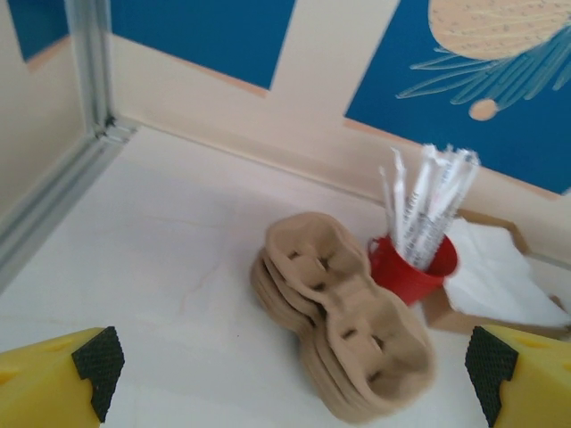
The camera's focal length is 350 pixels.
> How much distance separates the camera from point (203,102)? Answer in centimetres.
roughly 57.8 cm
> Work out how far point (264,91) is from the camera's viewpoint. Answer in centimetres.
roughly 55.1 cm
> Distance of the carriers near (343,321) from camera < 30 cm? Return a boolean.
false
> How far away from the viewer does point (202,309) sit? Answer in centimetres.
roughly 41.9 cm
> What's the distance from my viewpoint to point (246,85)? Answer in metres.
roughly 0.548 m
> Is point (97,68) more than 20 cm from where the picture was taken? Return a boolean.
true
